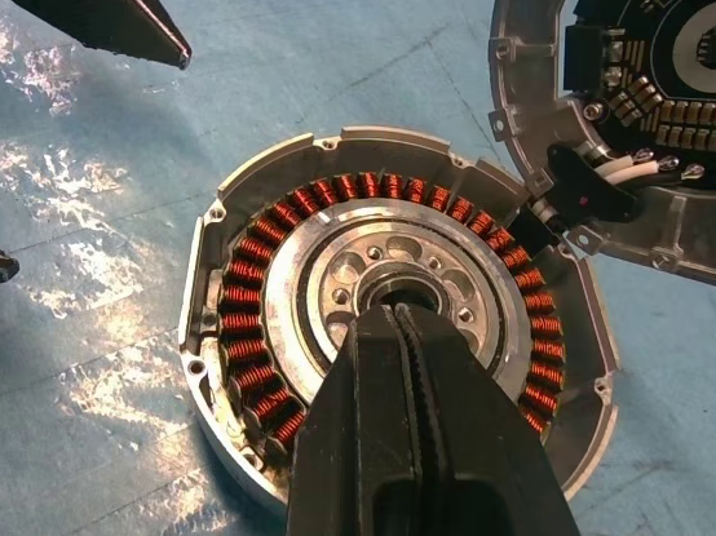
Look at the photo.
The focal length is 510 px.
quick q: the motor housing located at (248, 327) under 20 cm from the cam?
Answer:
Yes
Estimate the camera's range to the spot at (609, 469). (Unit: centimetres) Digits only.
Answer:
13.9
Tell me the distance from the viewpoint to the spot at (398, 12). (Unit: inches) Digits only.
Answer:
8.7
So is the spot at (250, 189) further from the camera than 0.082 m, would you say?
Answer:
Yes
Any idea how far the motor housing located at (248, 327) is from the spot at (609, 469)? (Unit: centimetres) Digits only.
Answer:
10.5
